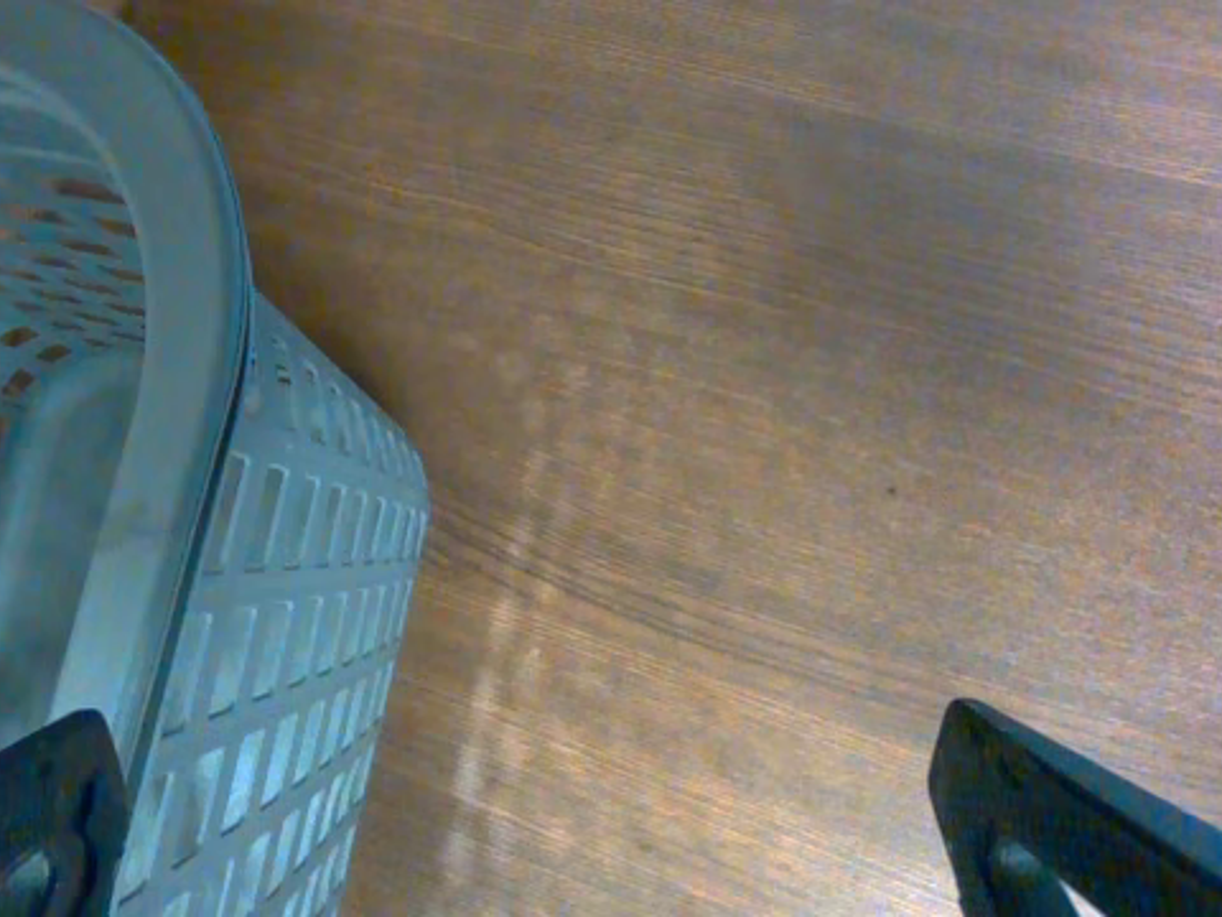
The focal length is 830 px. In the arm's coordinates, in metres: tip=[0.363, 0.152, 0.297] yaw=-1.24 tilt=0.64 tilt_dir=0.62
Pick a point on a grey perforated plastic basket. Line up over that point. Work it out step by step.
Grey perforated plastic basket: pixel (11, 365)
Spot straight below the gripper: (664, 632)
Offset right in the image: about -0.324 m
Offset up in the image: about 0.129 m
Image right, in the arm's axes = (cos(yaw), sin(yaw)) = (cos(-1.24), sin(-1.24)) = (0.325, -0.946)
Image up, in the arm's axes = (-sin(yaw), cos(yaw)) = (0.946, 0.325)
Move = offset right * image right + offset up * image up = -0.324 * (0.325, -0.946) + 0.129 * (0.946, 0.325) = (0.017, 0.348) m
New position = tip + move = (0.363, 0.152) + (0.017, 0.348) = (0.380, 0.500) m
Length of the move = sqrt(0.017^2 + 0.348^2) = 0.348 m
Lined up before the move (within 0.02 m)? 0.348 >= 0.02, so no
